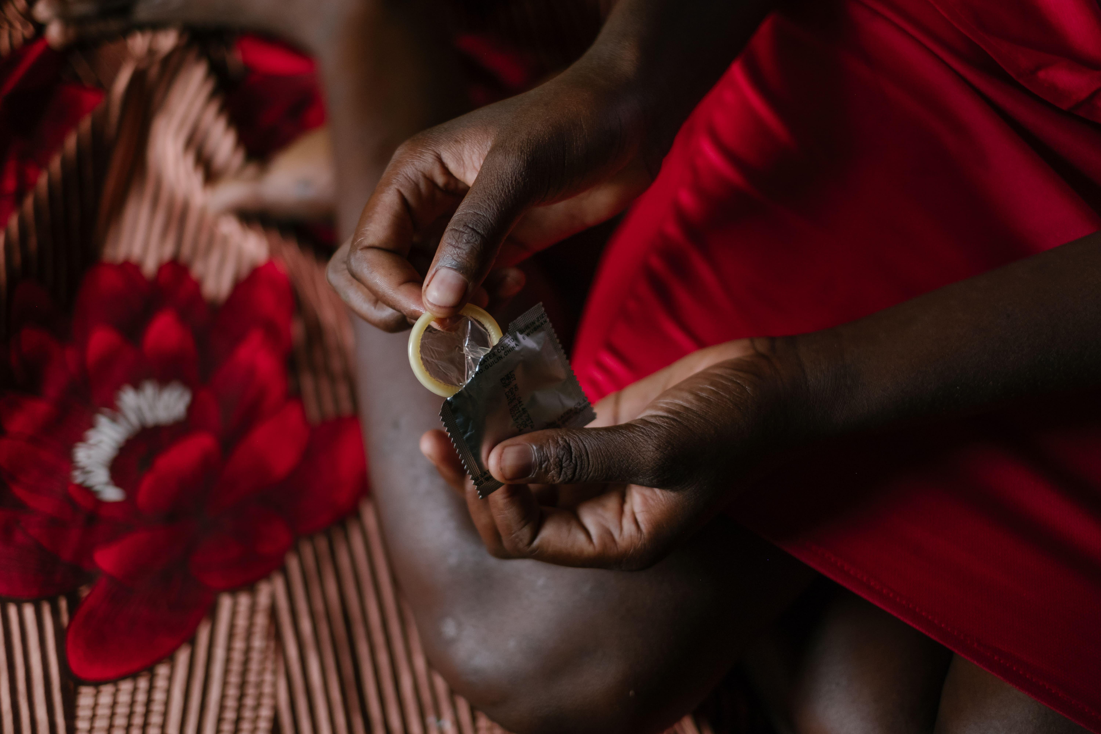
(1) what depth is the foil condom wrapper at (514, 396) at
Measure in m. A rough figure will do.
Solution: About 0.31 m.
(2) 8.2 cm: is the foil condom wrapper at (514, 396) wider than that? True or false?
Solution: False.
